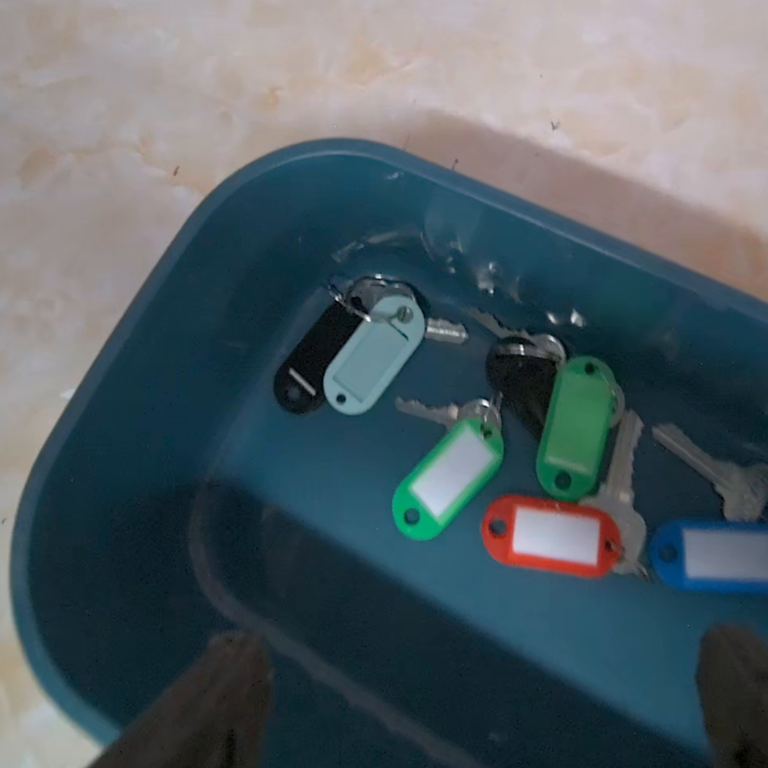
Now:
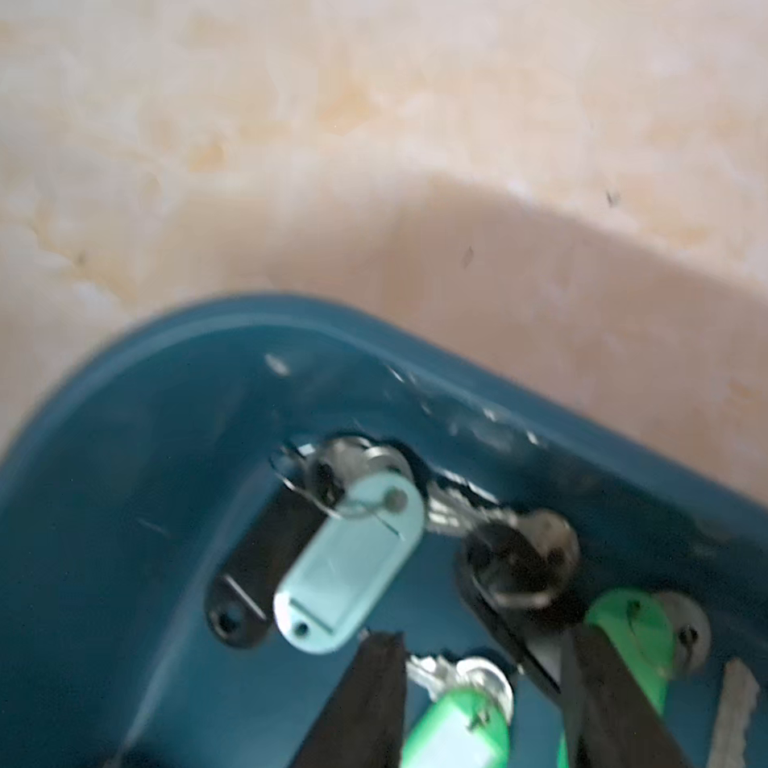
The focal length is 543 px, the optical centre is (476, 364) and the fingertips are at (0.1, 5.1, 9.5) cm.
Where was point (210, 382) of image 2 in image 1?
[294, 212]
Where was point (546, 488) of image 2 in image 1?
[512, 304]
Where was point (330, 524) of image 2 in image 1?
[363, 325]
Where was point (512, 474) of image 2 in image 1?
[489, 297]
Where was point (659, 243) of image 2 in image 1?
[586, 154]
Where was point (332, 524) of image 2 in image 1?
[364, 325]
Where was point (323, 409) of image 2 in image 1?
[357, 255]
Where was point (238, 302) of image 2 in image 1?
[323, 149]
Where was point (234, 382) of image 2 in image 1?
[306, 221]
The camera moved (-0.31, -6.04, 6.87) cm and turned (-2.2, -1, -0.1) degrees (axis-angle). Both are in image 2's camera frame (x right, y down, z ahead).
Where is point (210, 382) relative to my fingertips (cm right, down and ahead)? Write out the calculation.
Same point in image 1: (294, 212)
Lens distortion: small, but non-square pixels can throw off triangulation
Estimated depth ≈ 11.7 cm
Right of the camera = (x - centre x) * depth / focal length = (210 - 476) * 11.7 / 543 = -5.7 cm
Down from the camera = (y - centre y) * depth / focal length = (382 - 364) * 11.7 / 543 = 0.4 cm
Offset = (right, down, depth) - fingertips = (-5.7, 0.4, 11.7) - (0.1, 5.1, 9.5) = (-5.8, -4.7, 2.2) cm
If I closed now, would that point be between the fingertips? no
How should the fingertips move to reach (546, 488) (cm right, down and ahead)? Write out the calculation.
Same point in image 1: (512, 304)
Lens distortion: small
Corrected for the turn = (512, 304) rotated by (2.2, 1, 0.1) degrees = (522, 283)
Shift in y = 283 - 488 = -205 px
Pixels from centre = 283 - 364 = -81 px
Depth = (focal length * move down - pixels from centre * move ahead) / shift = (543 * (-6.04) - (-81) * 6.87) / (-205) = (-3279.72 - (-556.47)) / (-205) = -2723.25 / (-205) = 13.3 cm
Right of the camera ≈ 1.7 cm
Down from the camera ≈ 2.8 cm
Offset = (right, down, depth) - fingertips = (1.7, 2.8, 13.3) - (0.1, 5.1, 9.5) = (1.6, -2.3, 3.8) cm
If I closed now, would that point be between the fingertips? no
